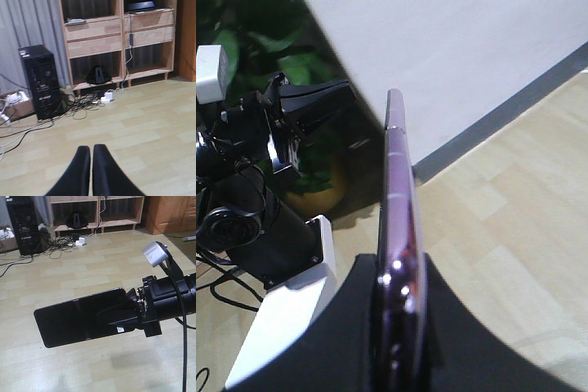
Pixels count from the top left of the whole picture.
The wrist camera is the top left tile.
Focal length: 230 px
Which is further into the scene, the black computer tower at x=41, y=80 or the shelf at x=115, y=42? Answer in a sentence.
My answer is the shelf.
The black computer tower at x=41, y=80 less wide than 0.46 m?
yes
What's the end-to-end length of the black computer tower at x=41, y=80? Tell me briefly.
Somewhere around 0.70 m.
